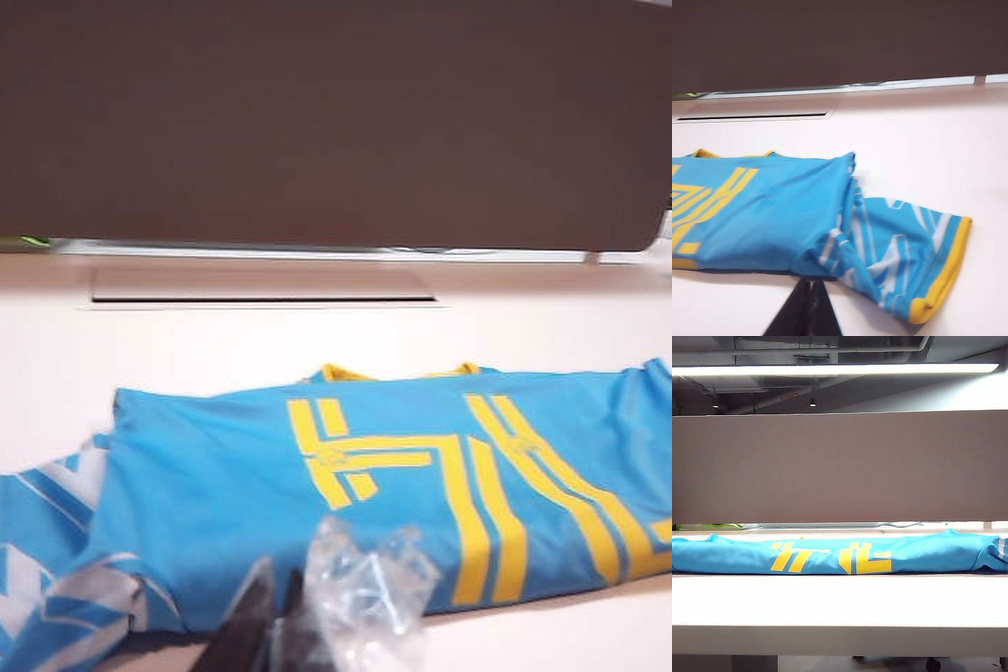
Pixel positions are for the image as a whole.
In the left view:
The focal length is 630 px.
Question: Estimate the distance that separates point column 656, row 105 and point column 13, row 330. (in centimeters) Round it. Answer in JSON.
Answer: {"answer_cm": 79}

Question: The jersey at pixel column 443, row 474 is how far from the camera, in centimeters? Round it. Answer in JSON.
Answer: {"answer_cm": 42}

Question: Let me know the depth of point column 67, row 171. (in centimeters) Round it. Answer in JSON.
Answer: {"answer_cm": 67}

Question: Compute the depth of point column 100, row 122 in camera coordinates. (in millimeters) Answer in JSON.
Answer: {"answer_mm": 651}

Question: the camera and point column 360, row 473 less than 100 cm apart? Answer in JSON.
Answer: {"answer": true}

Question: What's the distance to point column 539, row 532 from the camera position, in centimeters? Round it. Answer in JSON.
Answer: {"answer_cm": 36}

